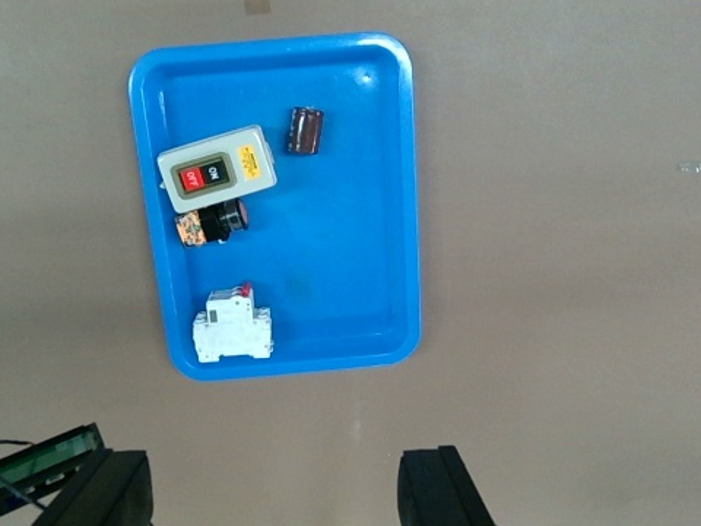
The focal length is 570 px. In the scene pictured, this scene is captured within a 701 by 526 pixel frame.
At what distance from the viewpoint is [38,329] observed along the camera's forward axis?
0.58 metres

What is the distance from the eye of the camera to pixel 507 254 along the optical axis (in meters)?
0.62

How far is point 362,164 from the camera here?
0.57 m

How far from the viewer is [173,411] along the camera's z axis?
24.59 inches

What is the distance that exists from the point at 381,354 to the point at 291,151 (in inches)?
9.06

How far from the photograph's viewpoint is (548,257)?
2.049 feet

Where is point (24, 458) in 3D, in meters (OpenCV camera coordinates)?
(-0.245, 0.146, 0.405)

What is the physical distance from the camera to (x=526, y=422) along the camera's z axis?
677 millimetres

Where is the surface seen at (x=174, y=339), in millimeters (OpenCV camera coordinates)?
(-180, 79, 568)

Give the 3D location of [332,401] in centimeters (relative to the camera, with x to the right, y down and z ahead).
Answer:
(-2.2, 15.7, 64.3)

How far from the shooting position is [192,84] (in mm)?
536

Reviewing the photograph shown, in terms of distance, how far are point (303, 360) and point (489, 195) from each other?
260 mm

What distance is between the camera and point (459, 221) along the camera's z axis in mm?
603

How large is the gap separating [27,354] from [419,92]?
497mm

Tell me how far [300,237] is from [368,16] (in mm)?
224

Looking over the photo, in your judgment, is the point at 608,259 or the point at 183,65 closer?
the point at 183,65

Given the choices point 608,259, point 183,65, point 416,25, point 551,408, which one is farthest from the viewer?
point 551,408

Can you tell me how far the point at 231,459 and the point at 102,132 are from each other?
388 mm

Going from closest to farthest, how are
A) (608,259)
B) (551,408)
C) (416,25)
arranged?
(416,25), (608,259), (551,408)

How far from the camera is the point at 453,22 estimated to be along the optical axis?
0.55 m

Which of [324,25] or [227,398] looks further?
[227,398]

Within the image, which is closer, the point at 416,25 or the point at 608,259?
the point at 416,25

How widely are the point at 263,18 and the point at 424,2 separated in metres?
0.15
